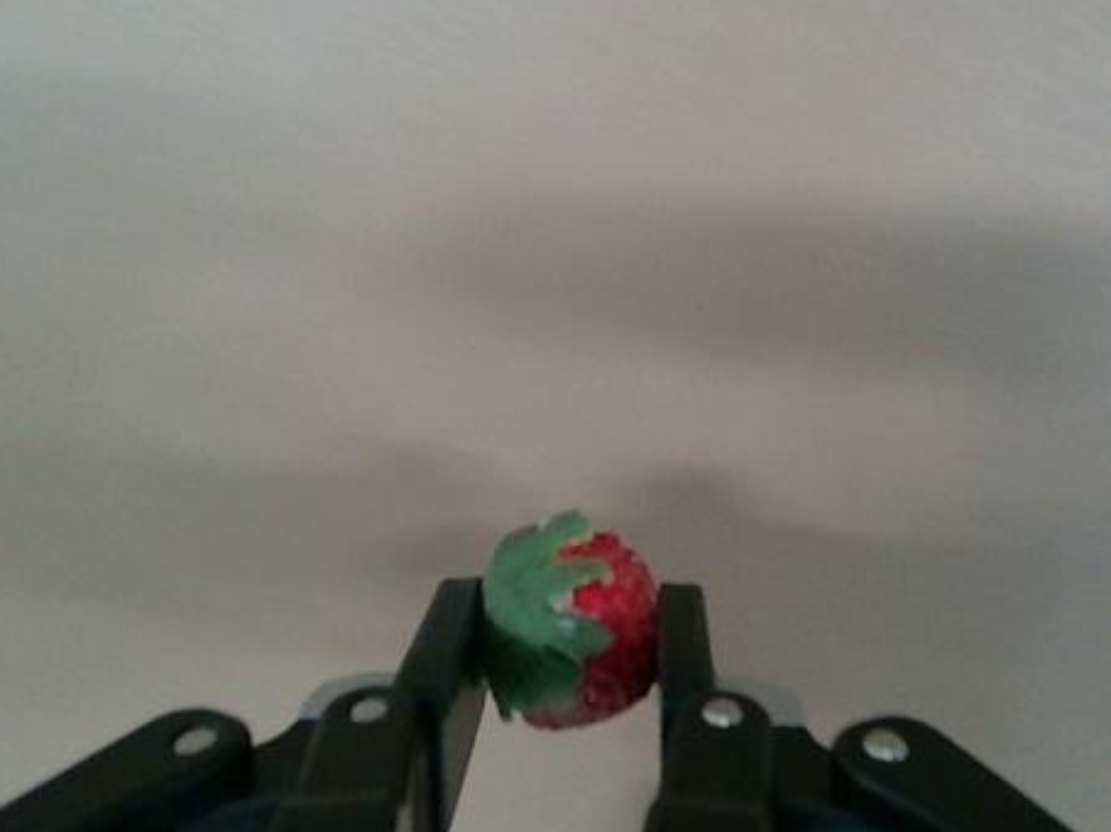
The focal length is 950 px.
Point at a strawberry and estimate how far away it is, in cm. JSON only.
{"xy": [568, 652], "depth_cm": 13.8}
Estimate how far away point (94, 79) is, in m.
0.190
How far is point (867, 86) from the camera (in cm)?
18.9
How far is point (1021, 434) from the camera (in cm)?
20.5
